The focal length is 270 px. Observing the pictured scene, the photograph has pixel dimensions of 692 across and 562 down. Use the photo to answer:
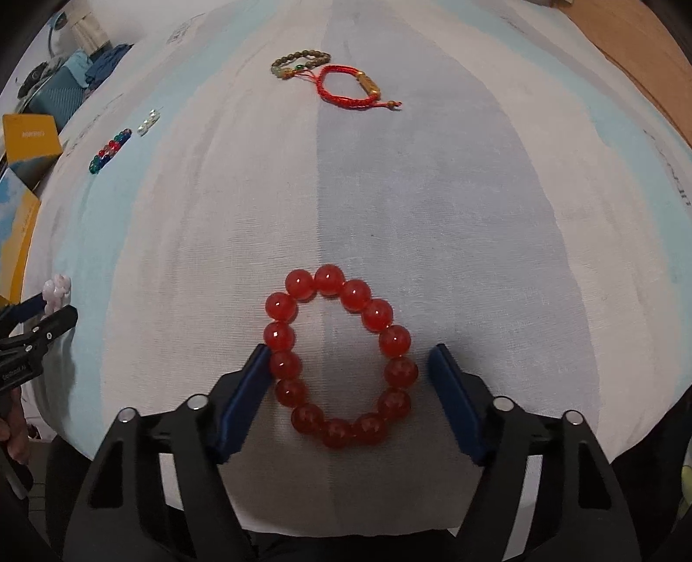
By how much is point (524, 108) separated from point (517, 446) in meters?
0.260

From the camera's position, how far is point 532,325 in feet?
0.345

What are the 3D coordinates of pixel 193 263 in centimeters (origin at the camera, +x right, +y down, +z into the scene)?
(-8.4, -1.0, 13.0)

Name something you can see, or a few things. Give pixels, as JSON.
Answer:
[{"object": "brown-green bead bracelet", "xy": [299, 62]}, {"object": "red bead bracelet", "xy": [340, 358]}, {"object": "red cord bracelet", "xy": [351, 88]}]

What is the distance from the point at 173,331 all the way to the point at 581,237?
24.4 cm

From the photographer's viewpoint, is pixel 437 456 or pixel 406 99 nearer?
pixel 437 456

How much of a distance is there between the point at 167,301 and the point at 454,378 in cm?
14.3

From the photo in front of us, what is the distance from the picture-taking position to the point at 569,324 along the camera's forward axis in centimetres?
10.3

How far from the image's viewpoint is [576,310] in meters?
0.105

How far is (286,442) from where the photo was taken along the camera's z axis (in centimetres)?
9.7

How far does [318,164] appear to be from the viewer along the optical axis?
0.146 m

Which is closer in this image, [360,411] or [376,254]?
[360,411]

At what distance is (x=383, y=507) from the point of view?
3.28 inches

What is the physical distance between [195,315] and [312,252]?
0.224 feet

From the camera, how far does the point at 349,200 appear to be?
0.444ft

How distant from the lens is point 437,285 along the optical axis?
11.6 cm

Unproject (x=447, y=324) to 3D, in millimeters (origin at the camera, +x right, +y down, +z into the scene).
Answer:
(44, 19, 110)

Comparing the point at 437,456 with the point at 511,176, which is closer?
the point at 437,456
